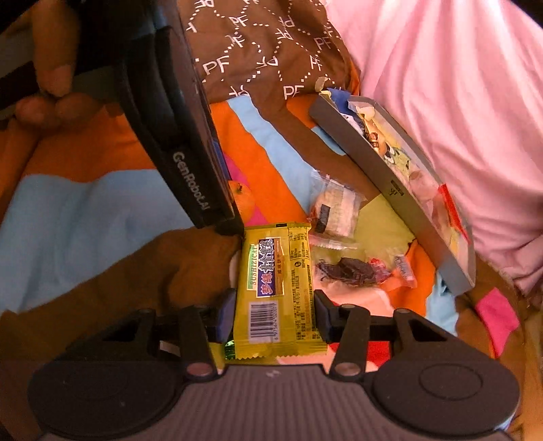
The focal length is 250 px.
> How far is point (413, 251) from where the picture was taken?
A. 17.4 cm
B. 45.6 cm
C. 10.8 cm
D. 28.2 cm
D. 28.2 cm
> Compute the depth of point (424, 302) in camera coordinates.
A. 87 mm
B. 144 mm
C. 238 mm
C. 238 mm
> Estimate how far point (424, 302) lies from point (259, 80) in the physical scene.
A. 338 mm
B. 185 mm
A. 338 mm
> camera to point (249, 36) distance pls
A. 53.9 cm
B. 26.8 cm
B. 26.8 cm
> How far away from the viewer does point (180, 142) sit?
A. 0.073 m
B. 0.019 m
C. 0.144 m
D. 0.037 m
A. 0.073 m
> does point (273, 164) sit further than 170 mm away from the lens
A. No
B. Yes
B. Yes
